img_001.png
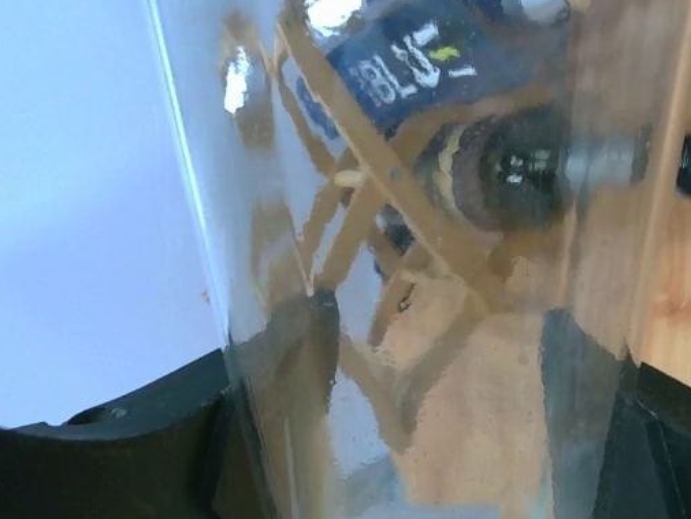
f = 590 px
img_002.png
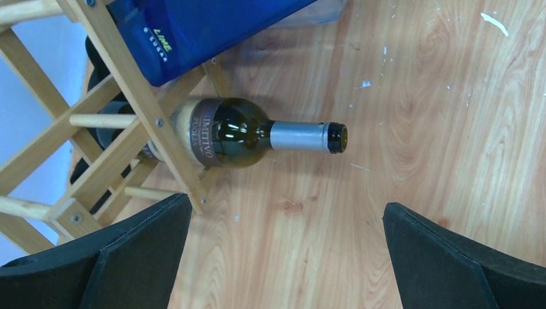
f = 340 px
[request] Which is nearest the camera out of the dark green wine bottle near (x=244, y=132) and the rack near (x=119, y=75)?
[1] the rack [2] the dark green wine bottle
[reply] 1
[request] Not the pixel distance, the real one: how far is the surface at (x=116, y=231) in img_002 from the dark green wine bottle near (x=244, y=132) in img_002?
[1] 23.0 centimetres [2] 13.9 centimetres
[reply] 1
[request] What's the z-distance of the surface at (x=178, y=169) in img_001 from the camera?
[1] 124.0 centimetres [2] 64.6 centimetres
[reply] 2
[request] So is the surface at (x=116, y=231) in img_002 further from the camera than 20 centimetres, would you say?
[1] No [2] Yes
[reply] 1
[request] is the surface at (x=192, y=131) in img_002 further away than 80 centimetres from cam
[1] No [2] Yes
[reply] 1
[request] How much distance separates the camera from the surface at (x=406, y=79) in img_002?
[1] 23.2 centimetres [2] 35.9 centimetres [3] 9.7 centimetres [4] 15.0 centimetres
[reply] 2
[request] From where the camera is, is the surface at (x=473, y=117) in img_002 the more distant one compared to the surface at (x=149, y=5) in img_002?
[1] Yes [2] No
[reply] 1
